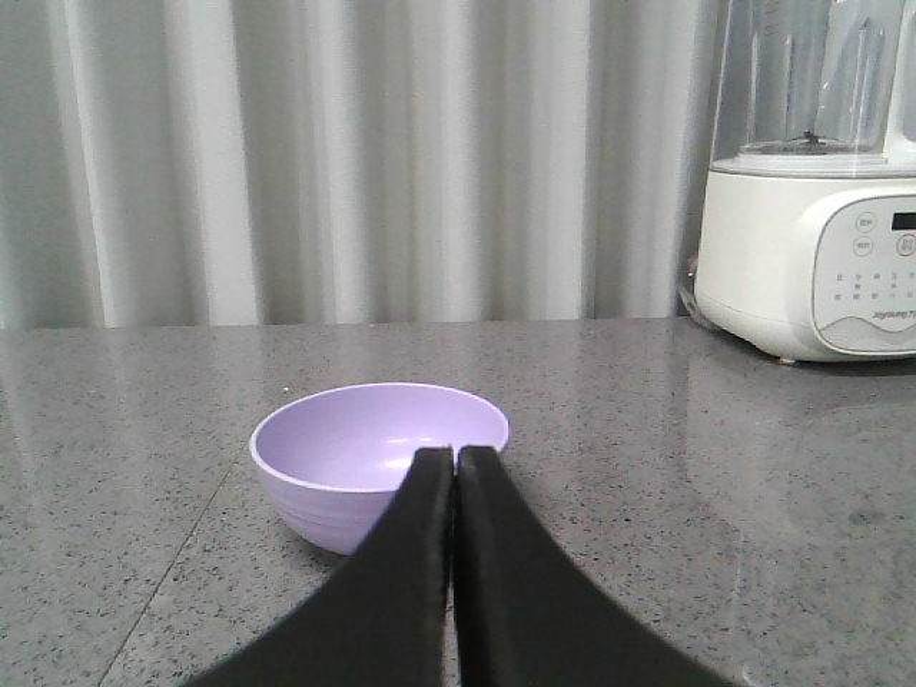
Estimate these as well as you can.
The lateral offset of the bowl from the gripper fingertips is 6.9 centimetres left.
Along the tool axis, the bowl sits beyond the tool tip by 25.5 centimetres.
